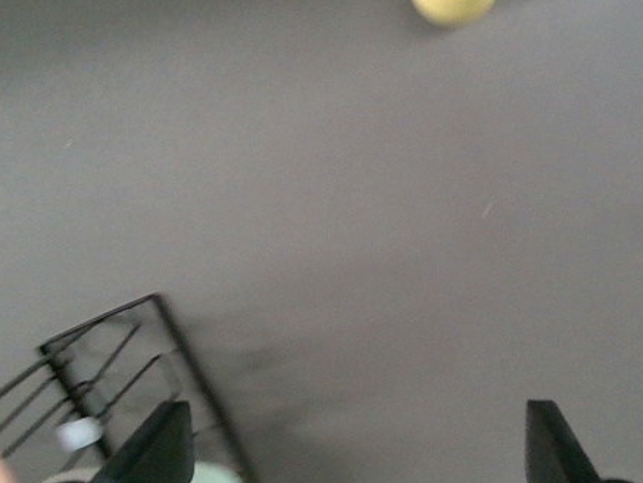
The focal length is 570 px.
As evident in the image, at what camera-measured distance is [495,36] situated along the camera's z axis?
453 mm

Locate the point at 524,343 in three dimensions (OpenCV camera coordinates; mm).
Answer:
(190, 96, 519)

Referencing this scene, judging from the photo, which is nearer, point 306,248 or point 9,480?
point 9,480

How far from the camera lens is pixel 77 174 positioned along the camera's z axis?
54.1 centimetres

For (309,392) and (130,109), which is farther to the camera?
(309,392)

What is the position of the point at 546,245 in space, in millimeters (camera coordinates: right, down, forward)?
(201, 4, 491)

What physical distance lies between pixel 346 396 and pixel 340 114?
0.27 m

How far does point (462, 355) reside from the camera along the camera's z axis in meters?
0.53

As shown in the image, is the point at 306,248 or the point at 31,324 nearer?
the point at 306,248

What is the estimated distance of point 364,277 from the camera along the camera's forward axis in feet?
1.72

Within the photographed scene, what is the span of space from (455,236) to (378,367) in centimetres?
14.8

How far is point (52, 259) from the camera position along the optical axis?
1.864 ft

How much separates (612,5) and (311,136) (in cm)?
27.3

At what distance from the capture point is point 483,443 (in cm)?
55.3

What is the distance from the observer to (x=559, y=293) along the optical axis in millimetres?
501

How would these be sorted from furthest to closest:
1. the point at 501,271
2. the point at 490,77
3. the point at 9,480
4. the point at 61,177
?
the point at 61,177 → the point at 501,271 → the point at 490,77 → the point at 9,480

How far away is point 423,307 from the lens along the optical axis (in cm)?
52.4

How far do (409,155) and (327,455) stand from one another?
1.024 feet

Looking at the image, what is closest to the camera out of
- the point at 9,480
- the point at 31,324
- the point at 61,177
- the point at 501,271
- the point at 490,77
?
the point at 9,480

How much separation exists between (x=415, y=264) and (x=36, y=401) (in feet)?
1.35

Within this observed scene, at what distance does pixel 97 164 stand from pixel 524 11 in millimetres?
396

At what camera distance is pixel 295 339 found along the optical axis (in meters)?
0.55

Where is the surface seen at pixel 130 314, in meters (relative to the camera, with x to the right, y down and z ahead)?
(-0.181, 0.069, 0.571)
